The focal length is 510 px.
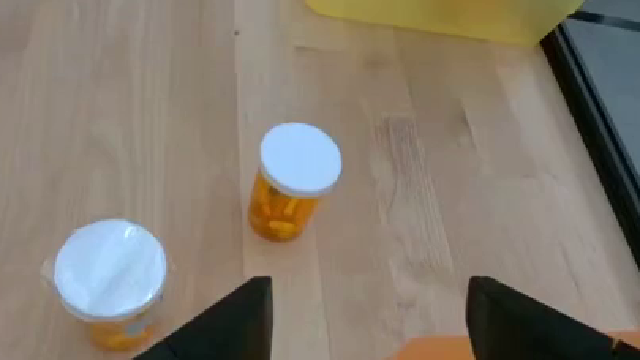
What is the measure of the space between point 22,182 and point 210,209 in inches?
4.23

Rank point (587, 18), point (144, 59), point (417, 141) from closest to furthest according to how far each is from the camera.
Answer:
1. point (144, 59)
2. point (417, 141)
3. point (587, 18)

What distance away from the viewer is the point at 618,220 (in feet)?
1.316

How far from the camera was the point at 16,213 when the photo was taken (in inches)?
11.07

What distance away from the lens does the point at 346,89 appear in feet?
1.325

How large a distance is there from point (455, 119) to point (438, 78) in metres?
0.044

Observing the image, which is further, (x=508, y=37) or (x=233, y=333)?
(x=508, y=37)

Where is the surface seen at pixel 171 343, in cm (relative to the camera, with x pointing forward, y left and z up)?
(7.2, 2.1, -2.4)

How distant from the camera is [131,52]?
1.202ft

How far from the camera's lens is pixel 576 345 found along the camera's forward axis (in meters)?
0.071

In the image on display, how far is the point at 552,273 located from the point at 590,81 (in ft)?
0.676

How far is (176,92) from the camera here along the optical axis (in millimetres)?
357

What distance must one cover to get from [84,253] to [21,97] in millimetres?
163

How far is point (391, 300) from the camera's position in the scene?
0.313 meters

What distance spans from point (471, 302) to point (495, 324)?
1.3 cm

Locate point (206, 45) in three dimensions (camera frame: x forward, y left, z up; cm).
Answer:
(38.9, 8.5, 10.1)

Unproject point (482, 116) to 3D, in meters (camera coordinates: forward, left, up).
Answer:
(0.428, -0.135, 0.053)

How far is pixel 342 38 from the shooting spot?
17.12 inches

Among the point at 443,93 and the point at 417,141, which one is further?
the point at 443,93

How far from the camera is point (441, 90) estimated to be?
1.418ft

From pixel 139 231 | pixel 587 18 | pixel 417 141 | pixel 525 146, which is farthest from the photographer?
pixel 587 18

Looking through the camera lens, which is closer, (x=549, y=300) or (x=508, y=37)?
(x=549, y=300)

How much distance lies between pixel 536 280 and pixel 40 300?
0.308m
